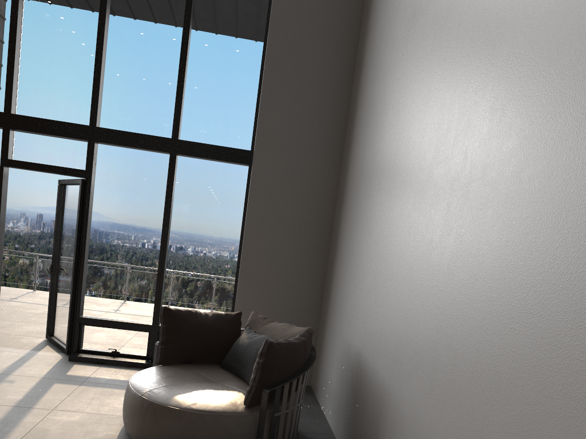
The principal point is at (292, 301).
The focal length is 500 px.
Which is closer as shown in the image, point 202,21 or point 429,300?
point 429,300

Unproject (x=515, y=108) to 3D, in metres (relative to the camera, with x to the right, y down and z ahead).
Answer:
(0.86, -0.74, 1.94)

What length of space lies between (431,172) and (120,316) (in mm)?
4079

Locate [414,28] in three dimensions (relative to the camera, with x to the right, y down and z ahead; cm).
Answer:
(82, -184, 338)

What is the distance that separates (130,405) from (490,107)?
2.95 metres

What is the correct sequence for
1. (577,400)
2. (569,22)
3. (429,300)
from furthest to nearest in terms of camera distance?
(429,300)
(569,22)
(577,400)

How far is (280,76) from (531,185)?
413cm

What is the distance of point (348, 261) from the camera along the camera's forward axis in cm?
455

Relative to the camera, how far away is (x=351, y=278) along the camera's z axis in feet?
14.2

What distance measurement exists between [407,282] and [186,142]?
347 cm

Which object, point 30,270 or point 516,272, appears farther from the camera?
point 30,270

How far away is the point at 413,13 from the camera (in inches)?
136

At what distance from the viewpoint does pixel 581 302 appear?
4.74ft

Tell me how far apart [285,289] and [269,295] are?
0.20 metres

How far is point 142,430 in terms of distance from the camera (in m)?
3.47

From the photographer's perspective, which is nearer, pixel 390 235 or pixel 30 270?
pixel 390 235

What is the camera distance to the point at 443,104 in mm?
2696

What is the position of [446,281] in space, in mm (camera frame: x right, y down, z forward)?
(730, -92, 2379)

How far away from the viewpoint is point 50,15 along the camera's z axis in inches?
205

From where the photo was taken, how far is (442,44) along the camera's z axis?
2822mm

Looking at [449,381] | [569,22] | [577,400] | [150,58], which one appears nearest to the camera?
[577,400]

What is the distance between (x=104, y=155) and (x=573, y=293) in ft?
16.8

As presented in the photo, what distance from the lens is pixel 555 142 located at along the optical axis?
1655mm
